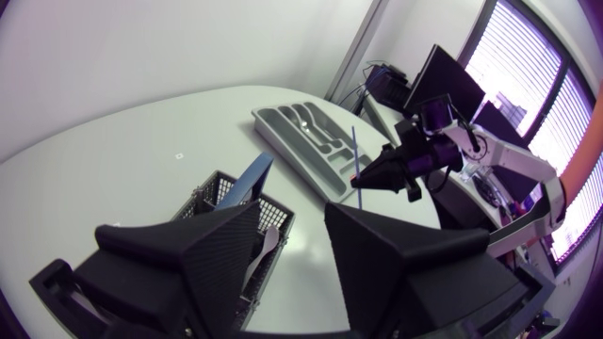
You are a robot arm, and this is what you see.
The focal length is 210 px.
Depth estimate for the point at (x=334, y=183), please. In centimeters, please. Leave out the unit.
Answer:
57.3
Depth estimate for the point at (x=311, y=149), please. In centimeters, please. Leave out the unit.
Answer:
60.4
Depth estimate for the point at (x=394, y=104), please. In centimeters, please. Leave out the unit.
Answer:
132.4
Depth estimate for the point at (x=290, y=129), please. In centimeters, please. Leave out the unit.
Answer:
63.9
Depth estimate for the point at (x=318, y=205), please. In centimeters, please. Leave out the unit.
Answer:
51.5
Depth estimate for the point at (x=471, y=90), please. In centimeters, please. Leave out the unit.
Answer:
103.4
